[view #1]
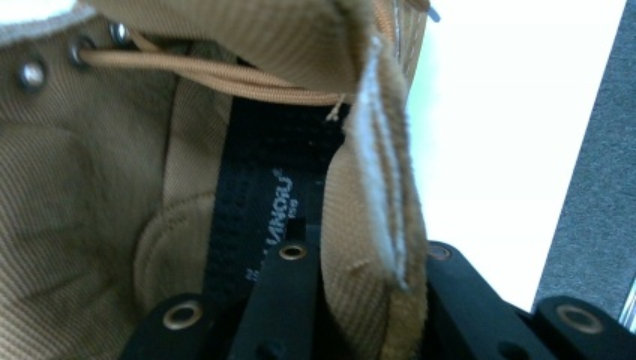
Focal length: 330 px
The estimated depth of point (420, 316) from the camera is 6.3 cm.
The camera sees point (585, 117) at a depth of 19.1 cm.
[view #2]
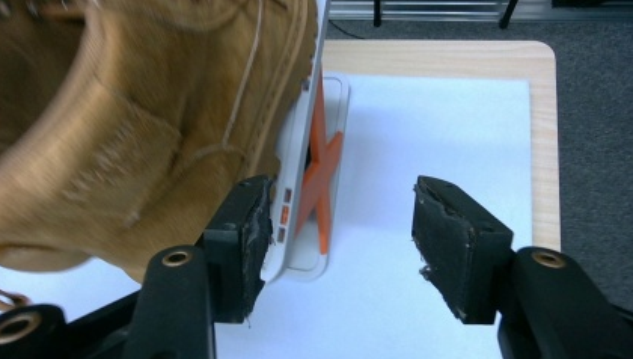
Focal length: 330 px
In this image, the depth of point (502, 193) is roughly 35.7 cm.
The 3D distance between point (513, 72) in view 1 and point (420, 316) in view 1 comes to 18.3 cm.
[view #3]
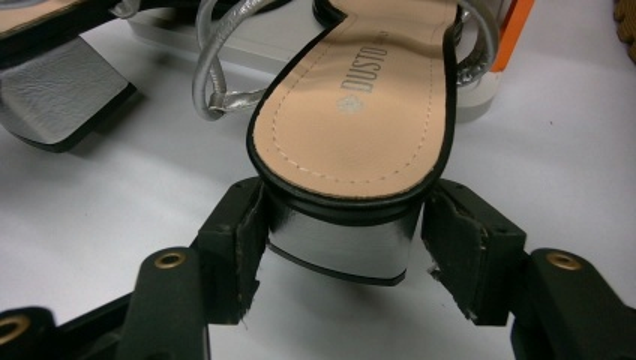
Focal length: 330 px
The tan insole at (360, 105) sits 9.0 cm from the camera.
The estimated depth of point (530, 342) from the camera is 6.4 cm.
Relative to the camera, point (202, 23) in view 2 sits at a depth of 14.4 cm.
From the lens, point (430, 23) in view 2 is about 115.7 cm away.
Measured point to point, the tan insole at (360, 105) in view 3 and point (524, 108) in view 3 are 12.4 cm apart.
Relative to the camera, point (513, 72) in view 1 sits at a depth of 19.1 cm.
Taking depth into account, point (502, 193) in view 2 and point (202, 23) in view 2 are 34.2 cm apart.
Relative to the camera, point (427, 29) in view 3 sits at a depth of 12.4 cm.
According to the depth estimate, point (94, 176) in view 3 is 16.7 cm from the camera.
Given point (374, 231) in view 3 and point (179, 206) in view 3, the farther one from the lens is point (179, 206) in view 3.
